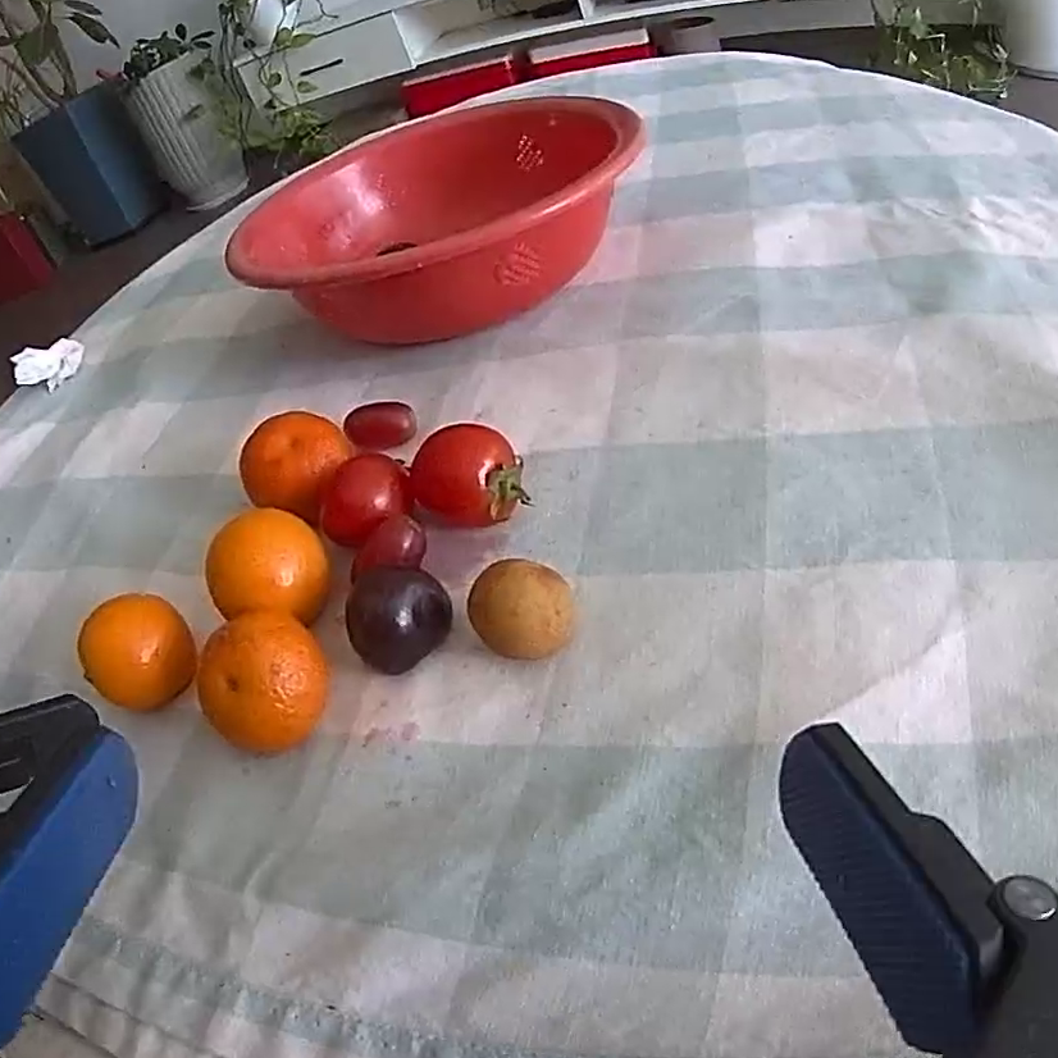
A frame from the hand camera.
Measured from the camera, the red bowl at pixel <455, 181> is 40.6 centimetres away.
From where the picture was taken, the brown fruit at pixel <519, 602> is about 19.5 centimetres away.
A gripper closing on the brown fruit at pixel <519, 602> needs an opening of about 2.7 centimetres.
